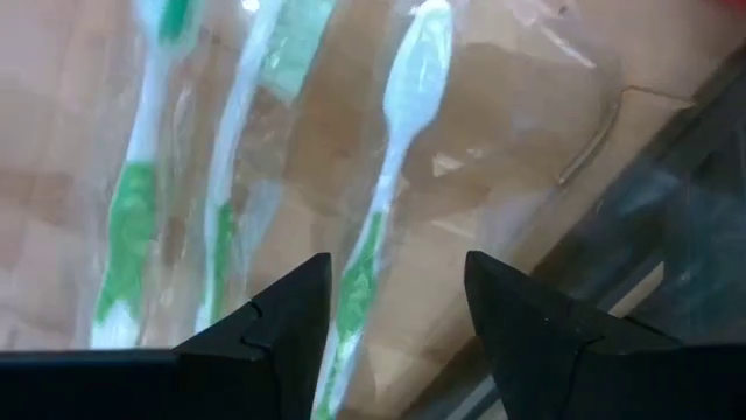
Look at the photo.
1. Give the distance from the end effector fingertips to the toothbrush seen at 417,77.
~5.5cm
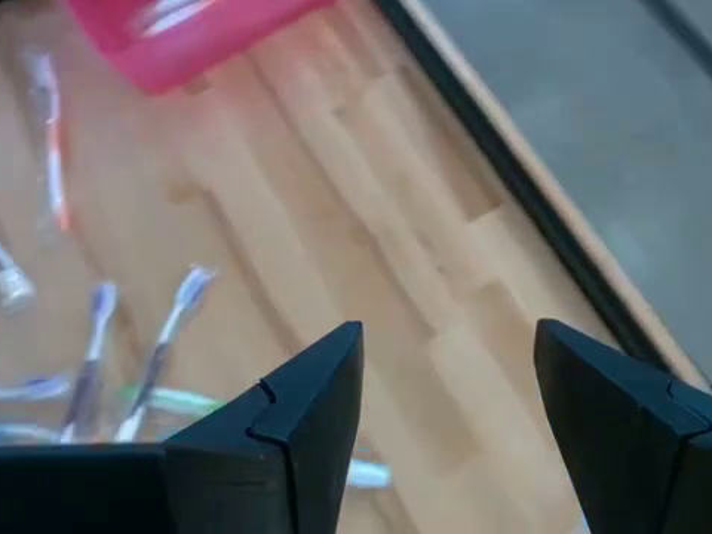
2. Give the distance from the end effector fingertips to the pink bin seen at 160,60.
~44.8cm
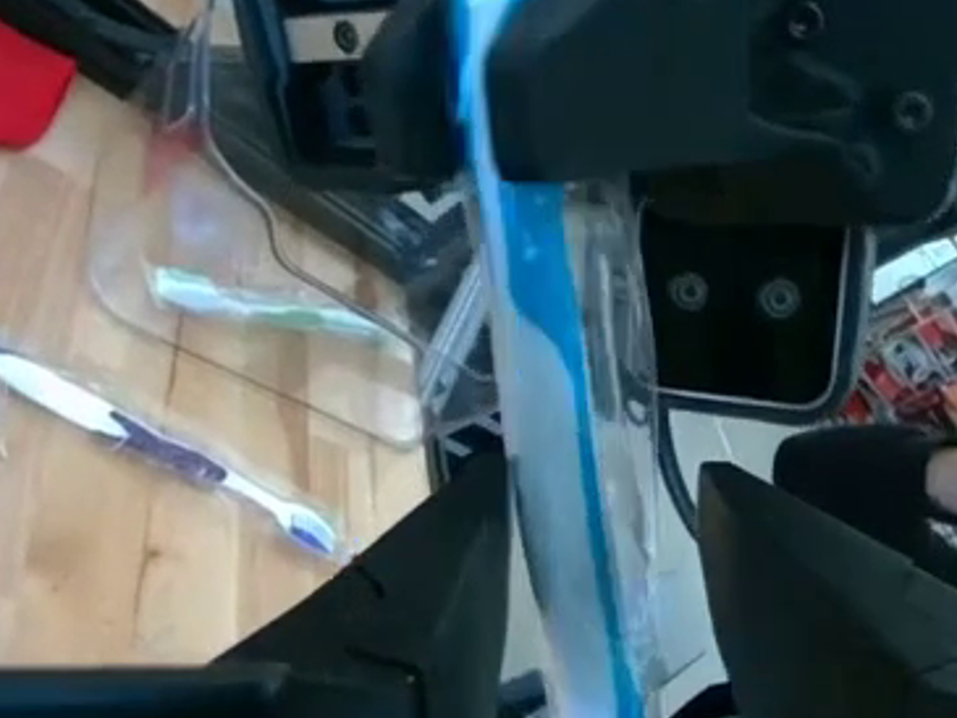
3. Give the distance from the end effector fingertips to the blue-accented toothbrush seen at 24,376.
~29.9cm
